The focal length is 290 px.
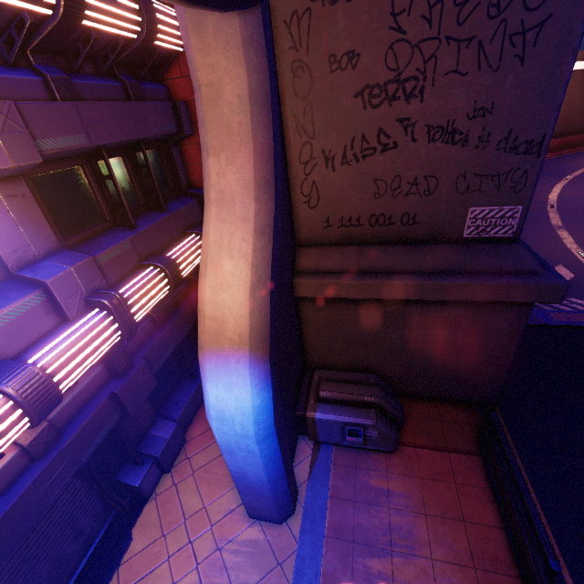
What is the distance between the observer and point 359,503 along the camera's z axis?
20.3 ft

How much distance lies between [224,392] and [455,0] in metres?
6.69

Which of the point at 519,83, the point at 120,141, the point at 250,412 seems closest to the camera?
the point at 250,412

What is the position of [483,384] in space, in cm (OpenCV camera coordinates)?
(486, 235, 742)

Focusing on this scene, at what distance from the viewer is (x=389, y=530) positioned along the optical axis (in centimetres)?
574

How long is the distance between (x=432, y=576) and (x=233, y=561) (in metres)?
3.62

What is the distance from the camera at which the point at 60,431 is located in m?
4.97

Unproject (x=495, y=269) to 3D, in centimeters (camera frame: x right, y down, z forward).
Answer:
(407, -45, 585)

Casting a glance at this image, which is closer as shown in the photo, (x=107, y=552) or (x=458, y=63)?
(x=458, y=63)

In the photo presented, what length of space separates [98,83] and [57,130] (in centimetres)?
175

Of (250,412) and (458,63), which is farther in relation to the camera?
(458,63)

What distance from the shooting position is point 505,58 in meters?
4.49

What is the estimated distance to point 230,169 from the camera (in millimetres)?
4254

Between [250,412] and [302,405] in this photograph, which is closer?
[250,412]

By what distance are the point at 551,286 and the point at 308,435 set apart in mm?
5959

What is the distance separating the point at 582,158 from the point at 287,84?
40.3 metres

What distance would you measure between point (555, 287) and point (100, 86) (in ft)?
30.9

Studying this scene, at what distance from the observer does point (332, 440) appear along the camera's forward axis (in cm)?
698

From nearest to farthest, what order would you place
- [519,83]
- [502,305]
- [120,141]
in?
[519,83], [120,141], [502,305]

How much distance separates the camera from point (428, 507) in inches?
236

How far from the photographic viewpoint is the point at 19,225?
4.43 meters

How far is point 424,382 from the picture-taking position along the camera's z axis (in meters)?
7.80

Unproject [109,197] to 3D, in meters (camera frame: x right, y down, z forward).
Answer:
(-3.77, -1.96, 6.05)
